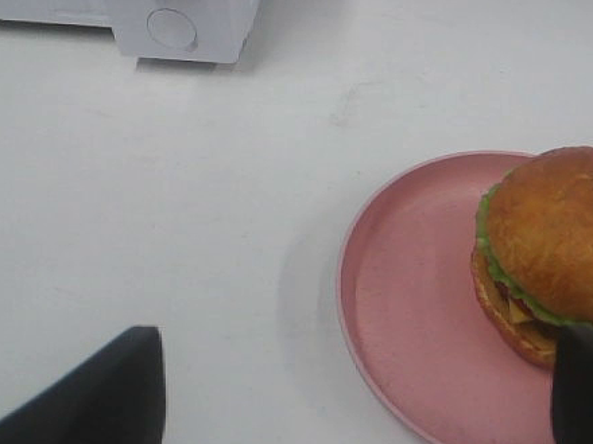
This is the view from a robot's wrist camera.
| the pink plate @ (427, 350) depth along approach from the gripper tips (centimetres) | 22.5 |
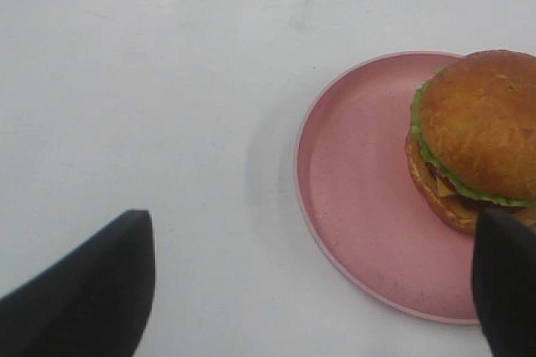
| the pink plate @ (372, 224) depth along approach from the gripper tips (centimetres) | 22.3 |
